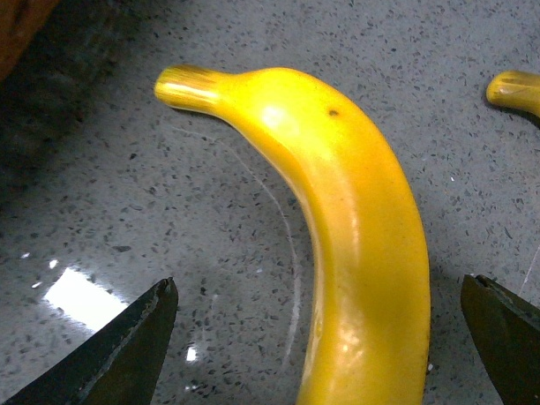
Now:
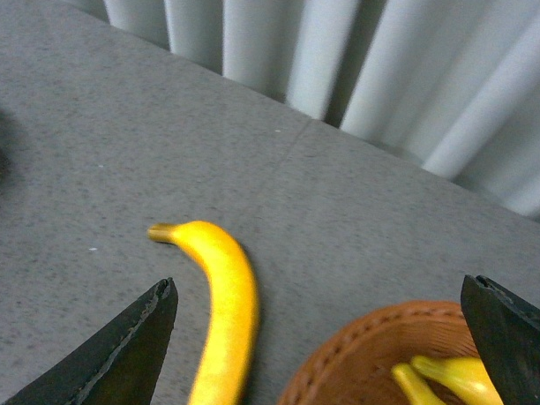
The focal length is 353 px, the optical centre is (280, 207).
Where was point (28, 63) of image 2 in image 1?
out of view
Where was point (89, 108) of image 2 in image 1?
out of view
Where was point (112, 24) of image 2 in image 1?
out of view
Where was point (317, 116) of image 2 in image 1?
out of view
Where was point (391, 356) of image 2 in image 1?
out of view
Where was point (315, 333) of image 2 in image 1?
out of view
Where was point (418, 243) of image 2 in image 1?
out of view
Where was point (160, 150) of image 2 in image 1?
out of view
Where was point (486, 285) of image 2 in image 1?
on the gripper
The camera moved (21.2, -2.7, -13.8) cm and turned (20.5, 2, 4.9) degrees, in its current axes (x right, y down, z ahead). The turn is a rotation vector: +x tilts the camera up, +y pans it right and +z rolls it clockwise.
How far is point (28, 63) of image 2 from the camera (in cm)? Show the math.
Match in image 1: out of view, so can't triangulate
Estimated depth ≈ 43.9 cm
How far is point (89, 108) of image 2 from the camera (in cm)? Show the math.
Match in image 1: out of view, so can't triangulate
Estimated depth ≈ 40.8 cm
